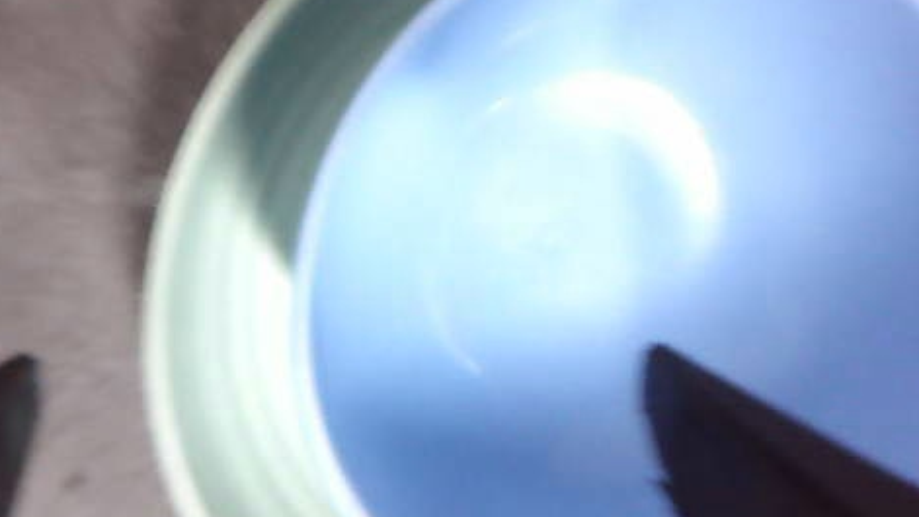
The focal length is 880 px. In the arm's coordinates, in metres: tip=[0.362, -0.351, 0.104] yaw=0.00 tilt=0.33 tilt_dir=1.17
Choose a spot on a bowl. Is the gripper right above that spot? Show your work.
Bowl: at (603, 240)
Going straight down, the gripper lands at: (323, 313)
Offset right in the image ≈ 0.070 m
Offset up in the image ≈ 0.005 m
Image right, in the arm's axes = (cos(yaw), sin(yaw)) = (cos(0.00), sin(0.00)) = (1.000, 0.000)
Image up, in the arm's axes = (-sin(yaw), cos(yaw)) = (0.000, 1.000)
Move = offset right · image right + offset up · image up = 0.070 · (1.000, 0.000) + 0.005 · (0.000, 1.000) = (0.070, 0.005) m
New position = tip + move = (0.362, -0.351) + (0.070, 0.005) = (0.432, -0.346) m
Length of the move = √(0.070² + 0.005²) = 0.070 m
Lined up (within 0.02 m)? 0.070 ≥ 0.02, so no
